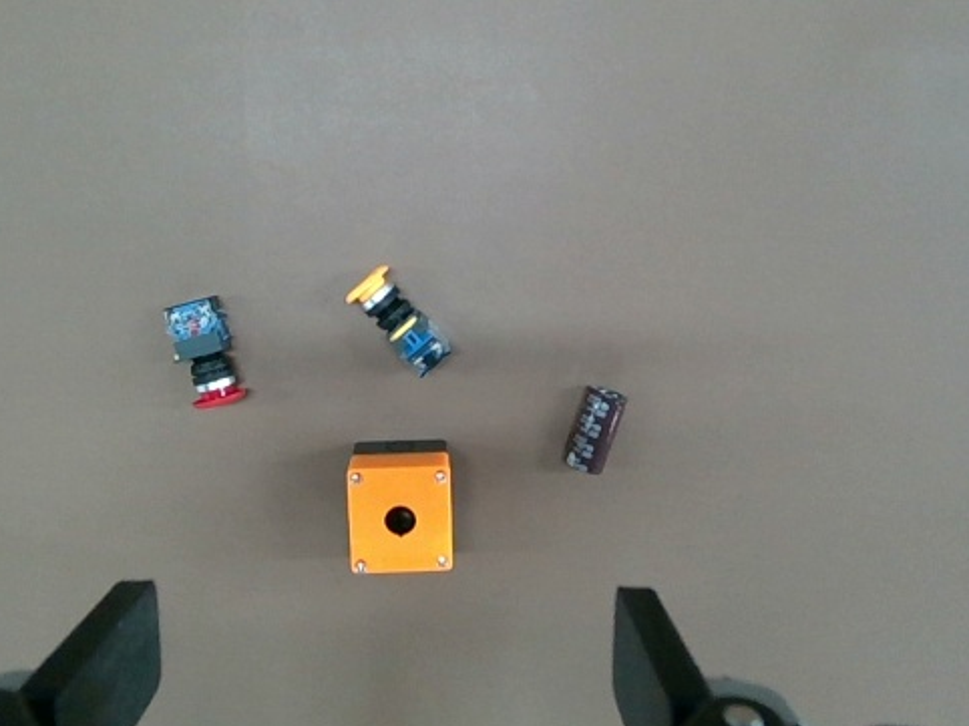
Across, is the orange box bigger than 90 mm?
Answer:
no
